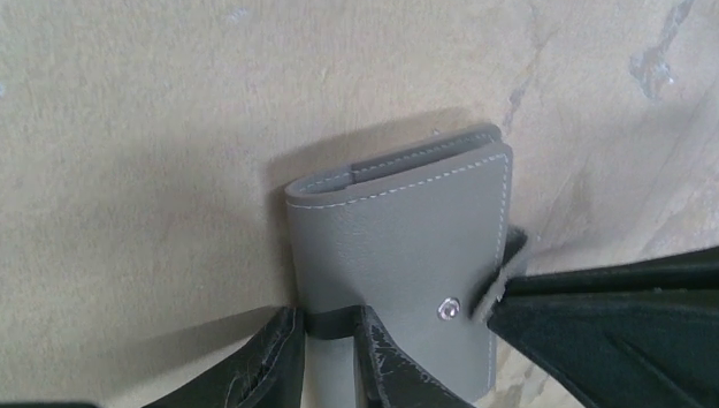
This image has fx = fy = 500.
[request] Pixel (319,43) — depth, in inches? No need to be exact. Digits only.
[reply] 5
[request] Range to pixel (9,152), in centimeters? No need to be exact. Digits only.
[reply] 10
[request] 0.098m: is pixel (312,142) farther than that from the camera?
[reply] yep
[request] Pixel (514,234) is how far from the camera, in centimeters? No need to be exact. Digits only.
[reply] 19
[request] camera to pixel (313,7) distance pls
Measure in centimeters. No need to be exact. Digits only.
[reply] 13
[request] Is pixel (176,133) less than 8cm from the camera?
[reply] nope
